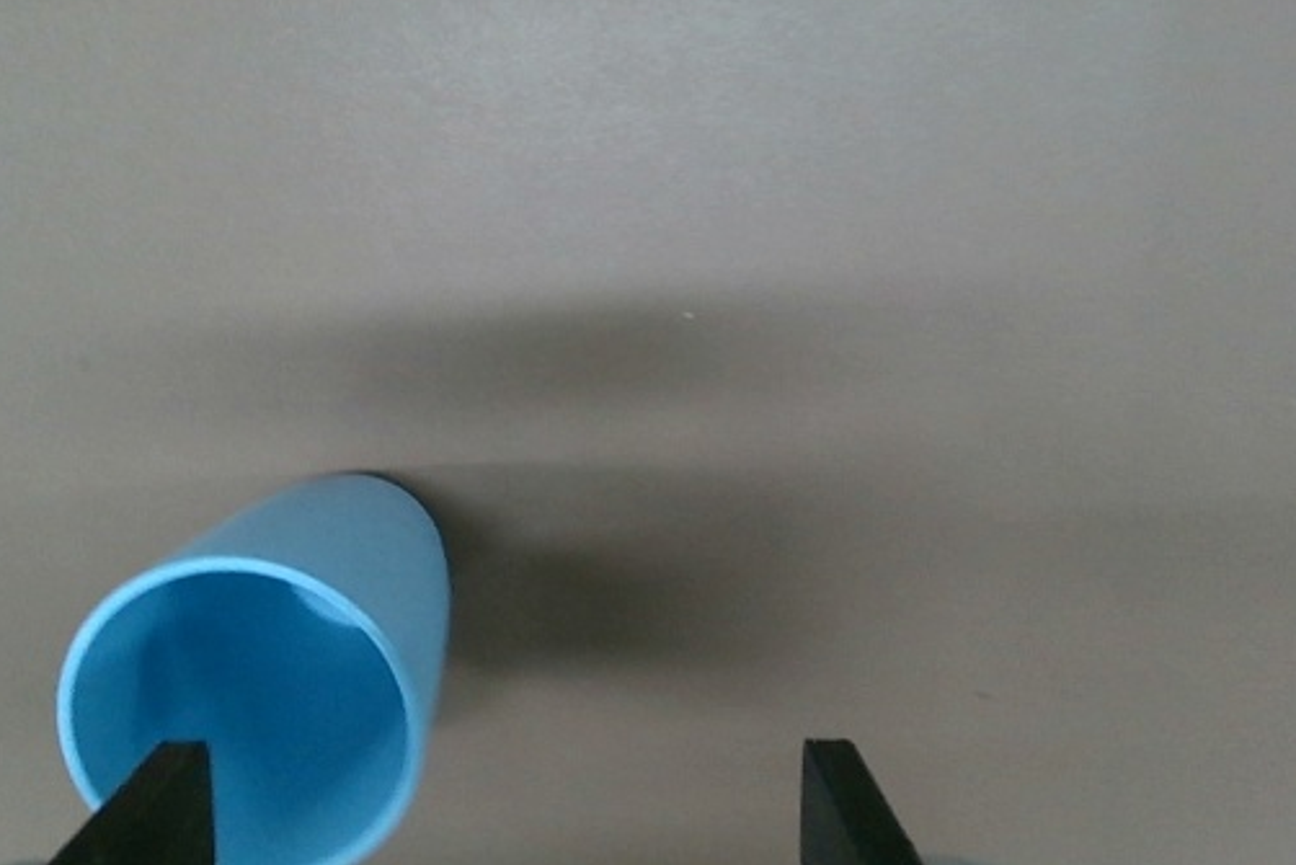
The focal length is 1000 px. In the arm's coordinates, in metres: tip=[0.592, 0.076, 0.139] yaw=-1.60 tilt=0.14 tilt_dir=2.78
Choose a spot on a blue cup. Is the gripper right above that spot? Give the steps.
Blue cup: at (282, 644)
Where the gripper would land: (562, 477)
Offset right in the image ≈ -0.085 m
Offset up in the image ≈ -0.044 m
Image right, in the arm's axes = (cos(yaw), sin(yaw)) = (cos(-1.60), sin(-1.60)) = (-0.029, -1.000)
Image up, in the arm's axes = (-sin(yaw), cos(yaw)) = (1.000, -0.029)
Move = offset right * image right + offset up * image up = -0.085 * (-0.029, -1.000) + (-0.044) * (1.000, -0.029) = (-0.042, 0.086) m
New position = tip + move = (0.592, 0.076) + (-0.042, 0.086) = (0.550, 0.162) m
Distance to move = sqrt((-0.042)^2 + 0.086^2) = 0.096 m
Lined up (within 0.02 m)? 0.096 >= 0.02, so no
